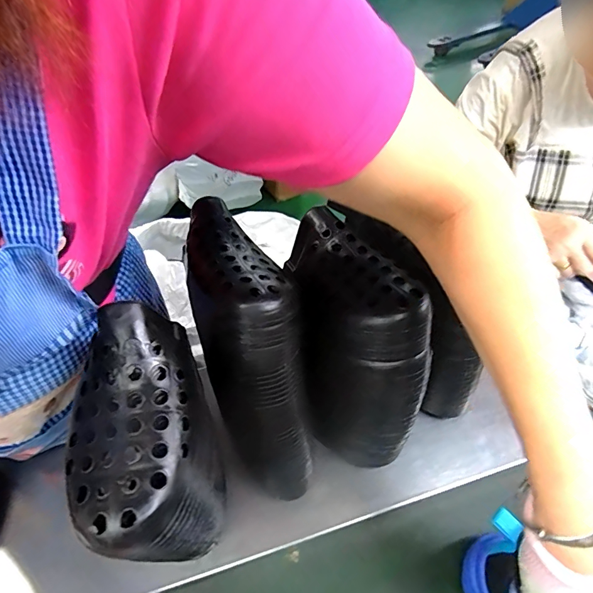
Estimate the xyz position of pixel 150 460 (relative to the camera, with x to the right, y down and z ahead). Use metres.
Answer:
(-0.085, 0.096, 0.235)

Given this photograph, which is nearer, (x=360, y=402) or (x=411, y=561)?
(x=360, y=402)

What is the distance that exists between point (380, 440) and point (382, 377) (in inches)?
3.84

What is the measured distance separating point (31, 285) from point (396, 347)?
0.857 feet

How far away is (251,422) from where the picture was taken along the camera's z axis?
0.368m

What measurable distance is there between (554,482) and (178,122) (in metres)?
0.285

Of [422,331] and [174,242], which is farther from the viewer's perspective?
[174,242]

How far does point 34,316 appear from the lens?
0.714 feet

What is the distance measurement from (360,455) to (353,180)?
32.5 cm

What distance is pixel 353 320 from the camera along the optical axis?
1.107ft

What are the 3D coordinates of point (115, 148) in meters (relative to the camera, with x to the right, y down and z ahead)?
(-0.084, -0.069, 0.187)

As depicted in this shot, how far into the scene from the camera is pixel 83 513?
0.229 m

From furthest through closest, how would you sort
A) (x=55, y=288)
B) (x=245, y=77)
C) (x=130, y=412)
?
(x=130, y=412), (x=55, y=288), (x=245, y=77)

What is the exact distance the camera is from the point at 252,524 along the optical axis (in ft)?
1.406

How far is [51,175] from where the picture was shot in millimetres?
163

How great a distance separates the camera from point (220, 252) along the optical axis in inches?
13.34

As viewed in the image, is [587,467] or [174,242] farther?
[174,242]

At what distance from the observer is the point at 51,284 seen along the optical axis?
0.210m

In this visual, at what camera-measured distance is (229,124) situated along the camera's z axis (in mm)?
190

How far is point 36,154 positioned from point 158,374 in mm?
147

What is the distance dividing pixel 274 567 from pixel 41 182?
16.40 inches

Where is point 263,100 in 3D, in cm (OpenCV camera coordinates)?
(-1.4, -8.5, 17.5)

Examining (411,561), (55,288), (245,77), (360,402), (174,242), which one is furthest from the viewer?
(174,242)
